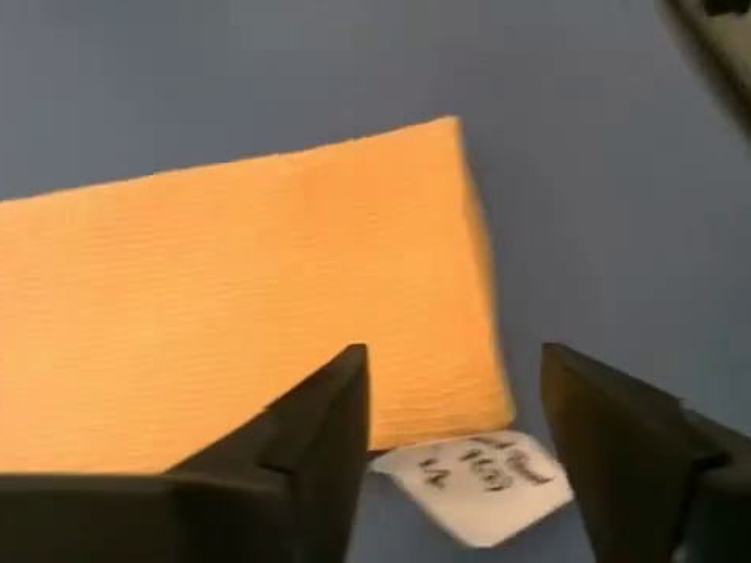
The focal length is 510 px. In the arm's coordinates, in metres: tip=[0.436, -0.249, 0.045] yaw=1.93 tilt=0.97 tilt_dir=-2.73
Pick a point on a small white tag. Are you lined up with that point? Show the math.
Small white tag: pixel (485, 479)
Going straight down, the gripper lands at: (456, 443)
Error right in the picture ≈ 0.007 m
Error up in the picture ≈ -0.010 m
Picture right, in the arm's axes = (cos(yaw), sin(yaw)) = (cos(1.93), sin(1.93)) = (-0.352, 0.936)
Picture up, in the arm's axes = (-sin(yaw), cos(yaw)) = (-0.936, -0.352)
Move = error right × picture right + error up × picture up = 0.007 × (-0.352, 0.936) + (-0.010) × (-0.936, -0.352) = (0.007, 0.010) m
Target = tip + move = (0.436, -0.249) + (0.007, 0.010) = (0.443, -0.239) m
Length of the move = √(0.007² + 0.010²) = 0.012 m
Lined up (within 0.02 m)? 0.012 < 0.02, so yes
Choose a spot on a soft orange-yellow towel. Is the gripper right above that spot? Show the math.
Soft orange-yellow towel: pixel (127, 305)
Going straight down, the gripper lands at: (456, 443)
Error right in the picture ≈ -0.121 m
Error up in the picture ≈ 0.057 m
Picture right, in the arm's axes = (cos(yaw), sin(yaw)) = (cos(1.93), sin(1.93)) = (-0.352, 0.936)
Picture up, in the arm's axes = (-sin(yaw), cos(yaw)) = (-0.936, -0.352)
Move = error right × picture right + error up × picture up = -0.121 × (-0.352, 0.936) + 0.057 × (-0.936, -0.352) = (-0.011, -0.133) m
Target = tip + move = (0.436, -0.249) + (-0.011, -0.133) = (0.425, -0.382) m
Length of the move = √((-0.011)² + (-0.133)²) = 0.133 m
Lined up (within 0.02 m)? 0.133 ≥ 0.02, so no
